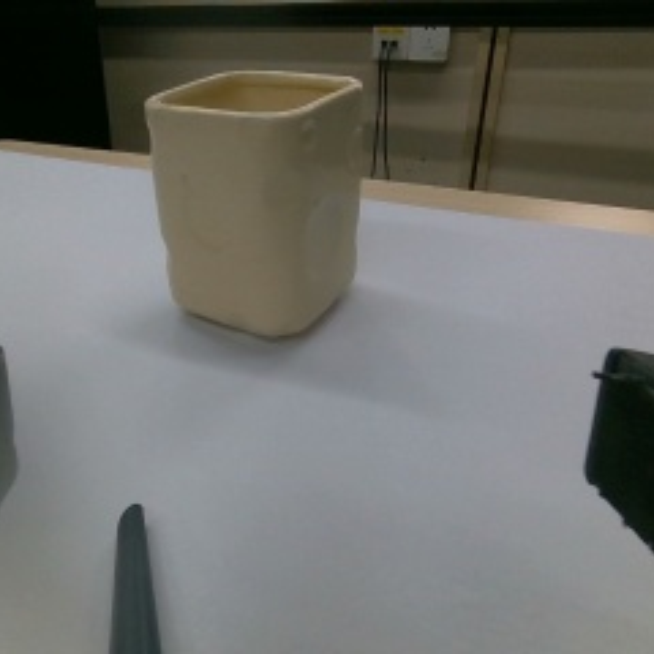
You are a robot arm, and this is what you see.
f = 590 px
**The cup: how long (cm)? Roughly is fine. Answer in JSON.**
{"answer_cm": 14}

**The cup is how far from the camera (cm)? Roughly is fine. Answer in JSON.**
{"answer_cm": 25}

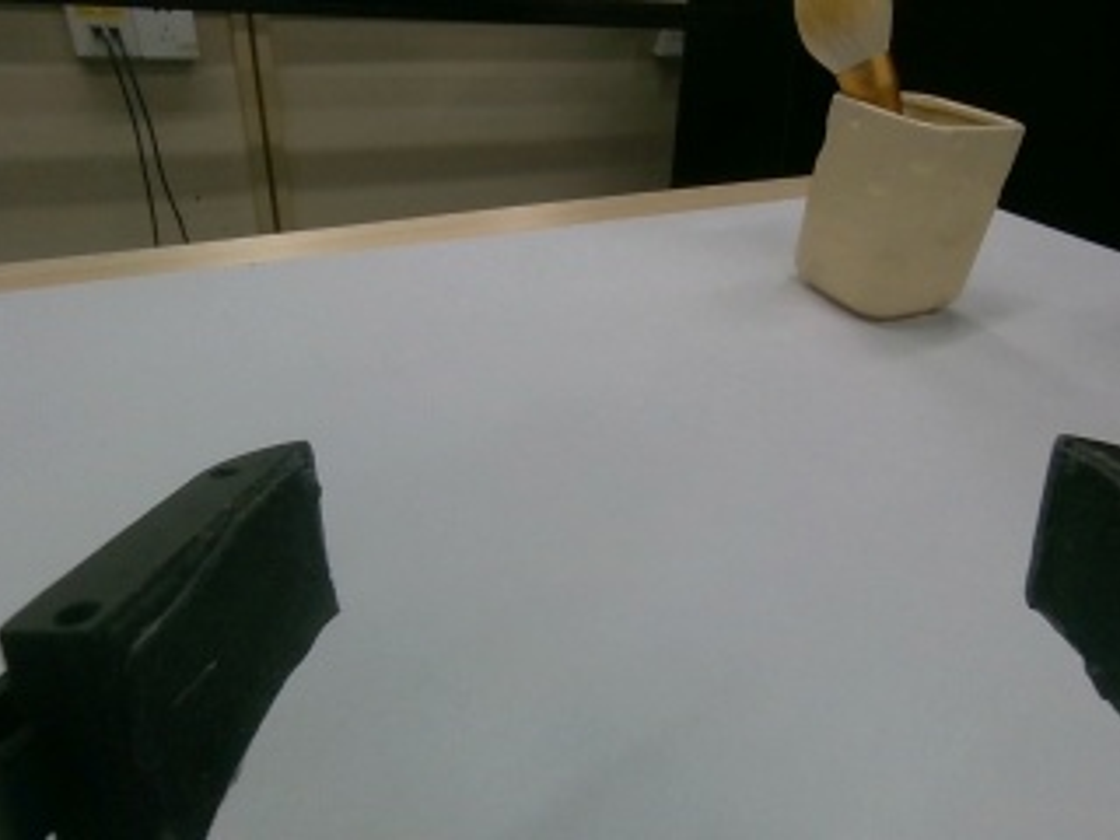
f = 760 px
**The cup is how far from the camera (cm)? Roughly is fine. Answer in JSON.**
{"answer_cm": 39}

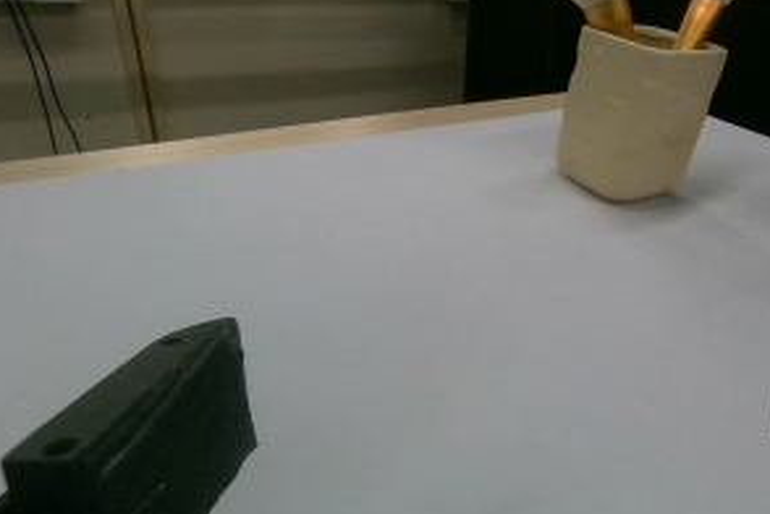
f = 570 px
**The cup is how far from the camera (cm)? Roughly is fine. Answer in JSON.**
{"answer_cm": 38}

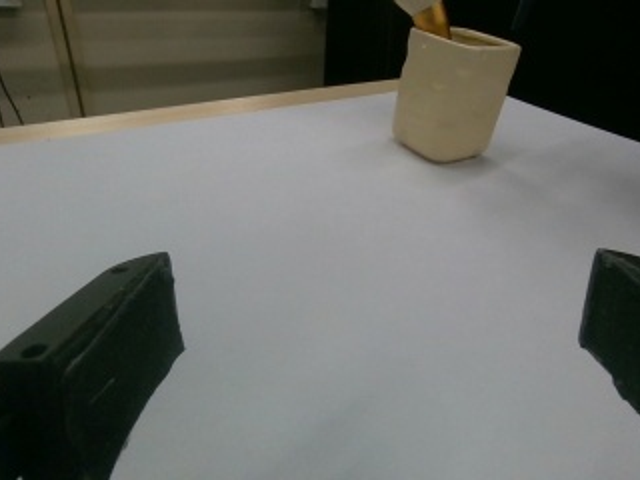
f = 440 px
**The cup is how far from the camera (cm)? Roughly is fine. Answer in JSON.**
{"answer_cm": 38}

